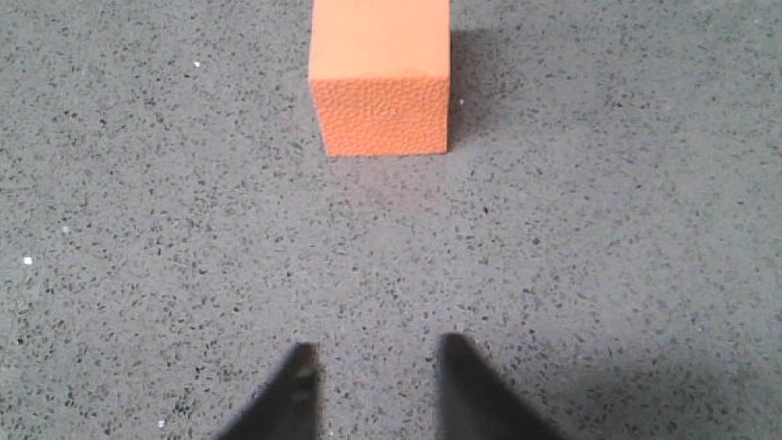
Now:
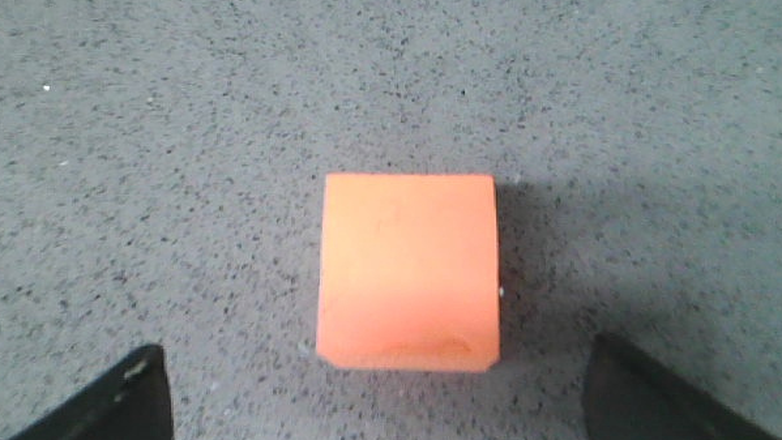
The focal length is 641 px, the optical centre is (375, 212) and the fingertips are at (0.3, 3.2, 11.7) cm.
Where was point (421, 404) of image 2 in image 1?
[395, 179]
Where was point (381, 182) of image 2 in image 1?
out of view
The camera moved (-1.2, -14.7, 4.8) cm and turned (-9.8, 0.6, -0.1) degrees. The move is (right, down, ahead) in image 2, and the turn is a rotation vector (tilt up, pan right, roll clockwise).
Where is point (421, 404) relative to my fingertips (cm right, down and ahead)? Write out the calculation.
Same point in image 1: (395, 179)
Lens distortion: small
With the camera's turn undone = (395, 179) rotated by (9.8, -0.6, 0.1) degrees = (389, 67)
Parallax in y = 67 - 404 = -337 px
Pixels from centre = 67 - 212 = -145 px
Depth = (focal length · move down - pixels from centre · move ahead) / parallax = (641 · (-14.7) - (-145) · 4.8) / (-337) = (-9422.7 - (-696)) / (-337) = -8726.7 / (-337) = 25.9 cm
Right of the camera = (x - centre x) · depth / focal length = (421 - 375) · 25.9 / 641 = 1.9 cm
Down from the camera = (y - centre y) · depth / focal length = (404 - 212) · 25.9 / 641 = 7.8 cm
From the fingertips = (right, down, depth) - fingertips = (1.9, 7.8, 25.9) - (0.3, 3.2, 11.7) = (1.6, 4.6, 14.2) cm
Between the fingers? no
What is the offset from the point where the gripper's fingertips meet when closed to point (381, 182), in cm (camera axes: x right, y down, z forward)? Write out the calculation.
Same point in image 1: out of view, so can't triangulate
Estimated depth ≈ 22.8 cm
Right of the camera = (x - centre x) · depth / focal length = (381 - 375) · 22.8 / 641 = 0.2 cm
Down from the camera = (y - centre y) · depth / focal length = (182 - 212) · 22.8 / 641 = -1.1 cm
From the fingertips = (right, down, depth) - fingertips = (0.2, -1.1, 22.8) - (0.3, 3.2, 11.7) = (-0.1, -4.3, 11.1) cm
Between the fingers? no
